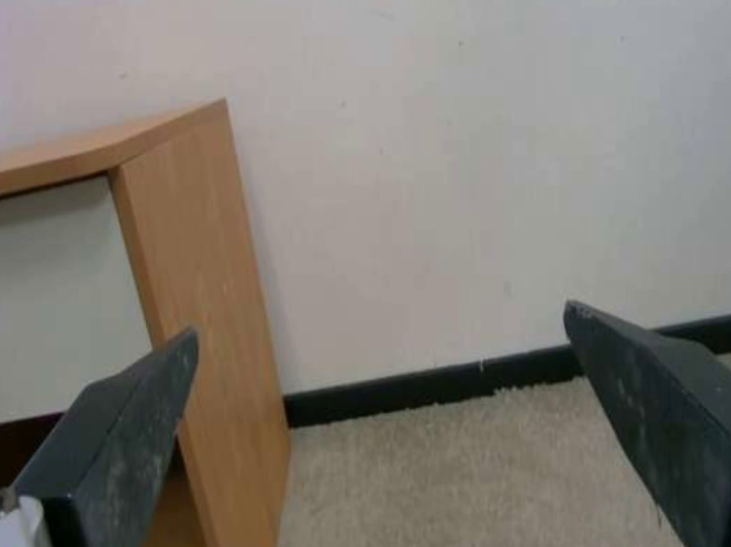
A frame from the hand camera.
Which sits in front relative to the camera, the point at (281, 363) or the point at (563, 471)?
point at (563, 471)
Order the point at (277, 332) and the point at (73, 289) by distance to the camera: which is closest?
point at (73, 289)
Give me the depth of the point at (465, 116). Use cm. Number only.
72.0
